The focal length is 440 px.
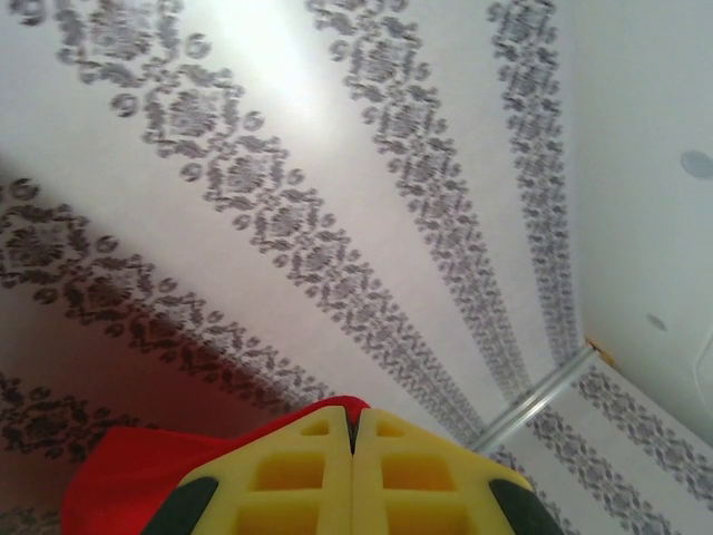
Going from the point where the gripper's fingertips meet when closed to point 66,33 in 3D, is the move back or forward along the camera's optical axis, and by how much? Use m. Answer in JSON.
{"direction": "forward", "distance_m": 0.133}

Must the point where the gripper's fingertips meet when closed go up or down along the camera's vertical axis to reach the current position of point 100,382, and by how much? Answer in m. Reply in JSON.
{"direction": "down", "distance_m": 0.062}

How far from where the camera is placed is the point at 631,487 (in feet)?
2.728

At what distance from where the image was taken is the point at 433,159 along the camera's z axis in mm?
422

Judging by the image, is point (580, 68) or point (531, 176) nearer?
point (580, 68)

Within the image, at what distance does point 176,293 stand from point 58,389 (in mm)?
125

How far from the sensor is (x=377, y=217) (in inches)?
16.91

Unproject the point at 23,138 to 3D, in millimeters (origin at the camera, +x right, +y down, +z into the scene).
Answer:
(-183, -75, 244)

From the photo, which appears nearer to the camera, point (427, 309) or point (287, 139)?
point (287, 139)

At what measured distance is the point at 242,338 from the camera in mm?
432

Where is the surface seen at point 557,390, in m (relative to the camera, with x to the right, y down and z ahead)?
(0.458, 0.262, 0.956)

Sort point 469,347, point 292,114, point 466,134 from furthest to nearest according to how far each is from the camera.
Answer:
1. point 469,347
2. point 466,134
3. point 292,114

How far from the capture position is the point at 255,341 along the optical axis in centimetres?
44.4

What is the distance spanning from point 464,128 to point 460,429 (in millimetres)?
699

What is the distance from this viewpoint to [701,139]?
15.93 inches

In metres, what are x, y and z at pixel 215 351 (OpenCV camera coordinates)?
(-0.129, 0.078, 0.424)

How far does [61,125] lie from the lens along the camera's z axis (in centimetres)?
25.0

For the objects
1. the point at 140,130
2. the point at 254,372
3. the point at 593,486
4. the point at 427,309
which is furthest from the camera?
the point at 593,486

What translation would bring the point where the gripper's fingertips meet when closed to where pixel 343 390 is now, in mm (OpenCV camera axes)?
(-8, 126, 494)

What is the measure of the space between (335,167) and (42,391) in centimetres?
30.0

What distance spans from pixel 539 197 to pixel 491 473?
0.552 m

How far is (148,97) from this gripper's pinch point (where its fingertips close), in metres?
0.253

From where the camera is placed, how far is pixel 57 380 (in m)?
0.351

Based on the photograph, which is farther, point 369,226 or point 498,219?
point 498,219

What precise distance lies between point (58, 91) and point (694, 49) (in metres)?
0.464

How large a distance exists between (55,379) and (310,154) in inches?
10.76

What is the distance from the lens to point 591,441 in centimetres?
88.9
